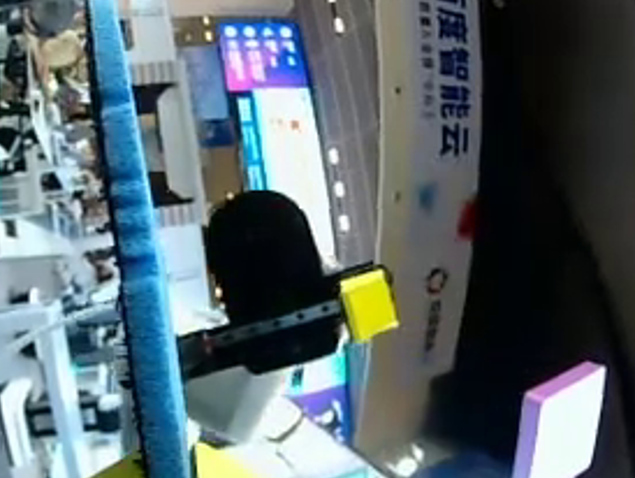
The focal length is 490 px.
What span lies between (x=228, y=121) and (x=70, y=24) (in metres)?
4.084

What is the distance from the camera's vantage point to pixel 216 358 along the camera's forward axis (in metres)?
0.282

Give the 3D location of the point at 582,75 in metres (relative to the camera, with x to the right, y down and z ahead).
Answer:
(2.316, -1.329, 3.539)

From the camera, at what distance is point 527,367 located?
4.408 metres

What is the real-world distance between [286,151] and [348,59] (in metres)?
1.559

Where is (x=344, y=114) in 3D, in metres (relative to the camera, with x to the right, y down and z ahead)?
(0.387, -1.575, 6.195)

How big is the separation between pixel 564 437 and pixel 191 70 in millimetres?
5933

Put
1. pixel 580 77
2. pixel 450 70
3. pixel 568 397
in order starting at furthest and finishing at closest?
pixel 450 70 → pixel 580 77 → pixel 568 397

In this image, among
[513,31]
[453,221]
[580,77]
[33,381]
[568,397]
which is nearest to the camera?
[568,397]

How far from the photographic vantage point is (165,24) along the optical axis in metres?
5.946

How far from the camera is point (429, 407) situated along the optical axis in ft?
19.150

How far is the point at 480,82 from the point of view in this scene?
5082 mm

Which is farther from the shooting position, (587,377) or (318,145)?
(318,145)

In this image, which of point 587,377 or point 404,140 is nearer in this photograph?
point 587,377

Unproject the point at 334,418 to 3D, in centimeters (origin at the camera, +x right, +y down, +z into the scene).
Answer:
(30.9, 232.8, 617.3)

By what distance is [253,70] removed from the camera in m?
6.406

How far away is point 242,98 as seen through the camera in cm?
637.7

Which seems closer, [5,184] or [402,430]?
[5,184]

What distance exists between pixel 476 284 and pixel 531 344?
109.6 cm

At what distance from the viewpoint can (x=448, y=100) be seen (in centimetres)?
505.5

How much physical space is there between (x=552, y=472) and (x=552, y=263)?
92.91 inches

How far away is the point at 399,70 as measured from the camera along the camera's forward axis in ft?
15.745

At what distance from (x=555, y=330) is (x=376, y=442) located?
2.651 metres
